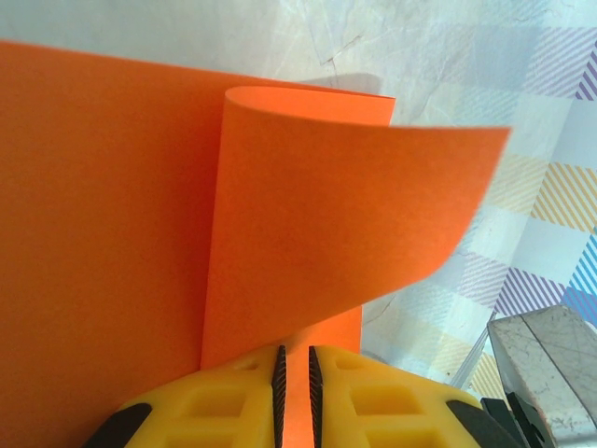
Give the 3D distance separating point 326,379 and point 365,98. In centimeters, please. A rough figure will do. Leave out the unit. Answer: 6
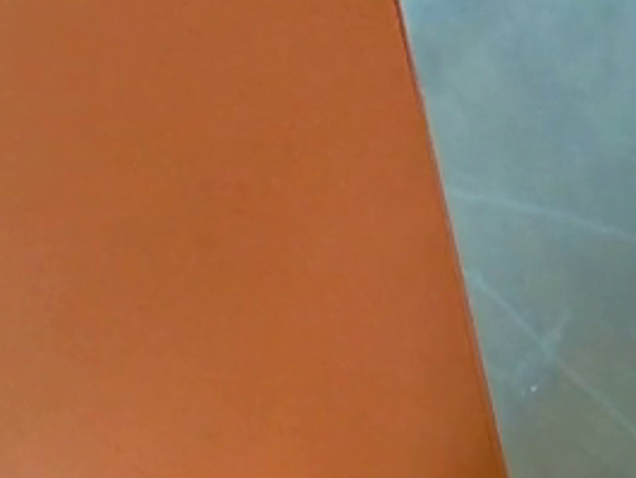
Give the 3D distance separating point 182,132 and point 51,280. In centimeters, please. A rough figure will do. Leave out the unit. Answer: 2
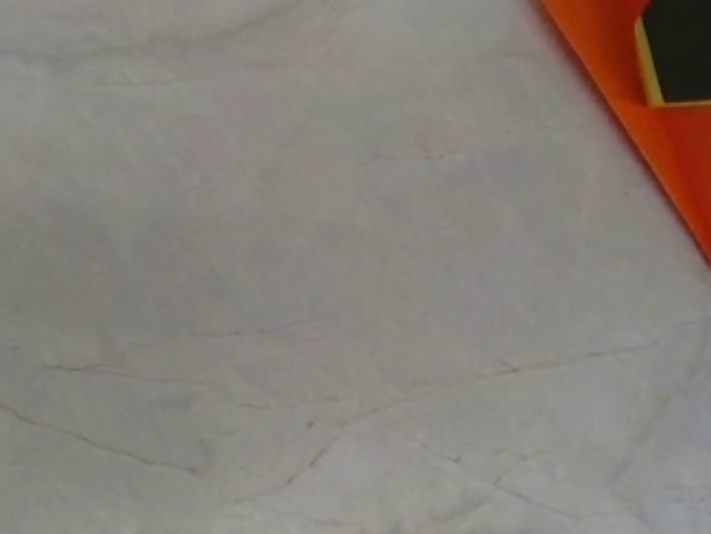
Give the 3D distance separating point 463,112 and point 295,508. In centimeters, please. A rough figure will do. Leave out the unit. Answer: 16
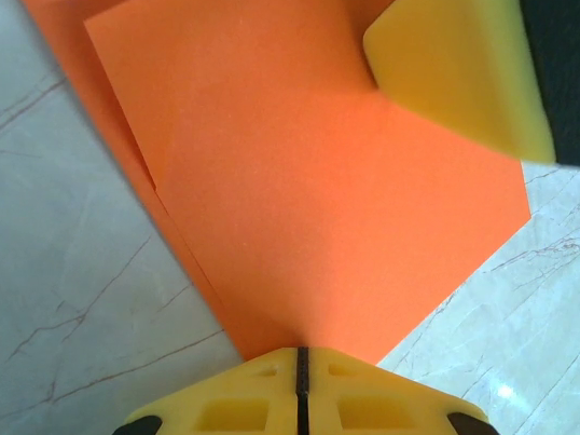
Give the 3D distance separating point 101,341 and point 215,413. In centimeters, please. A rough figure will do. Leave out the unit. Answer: 2
